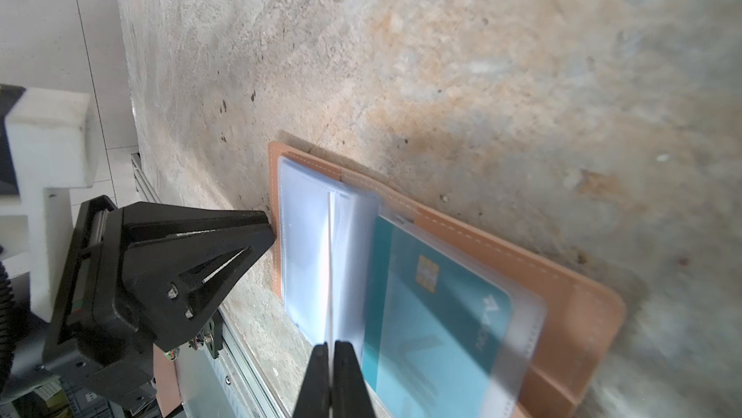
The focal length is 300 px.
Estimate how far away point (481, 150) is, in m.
0.10
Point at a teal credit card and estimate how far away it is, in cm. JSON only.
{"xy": [437, 309], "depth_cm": 10.4}
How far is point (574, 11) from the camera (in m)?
0.07
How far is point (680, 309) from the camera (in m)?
0.07
